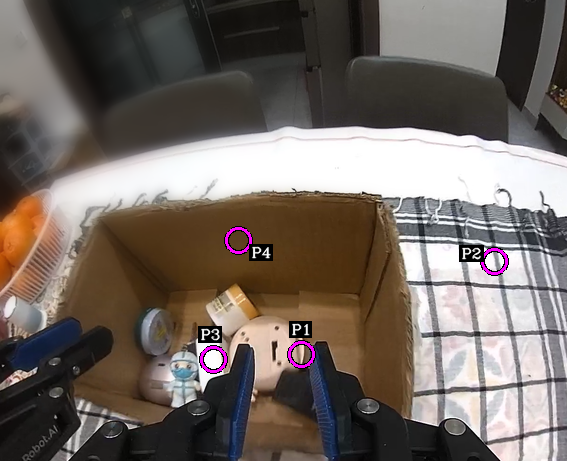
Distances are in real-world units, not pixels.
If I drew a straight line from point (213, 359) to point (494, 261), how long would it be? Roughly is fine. That's roughly 0.34 m.
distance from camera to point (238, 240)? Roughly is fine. I'd estimate 0.23 m.
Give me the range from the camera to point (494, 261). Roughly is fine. Approximately 0.29 m.
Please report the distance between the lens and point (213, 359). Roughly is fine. Depth: 0.22 m.
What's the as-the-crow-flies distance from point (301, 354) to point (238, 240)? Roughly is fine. That's roughly 0.11 m.
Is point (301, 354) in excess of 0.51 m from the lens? No
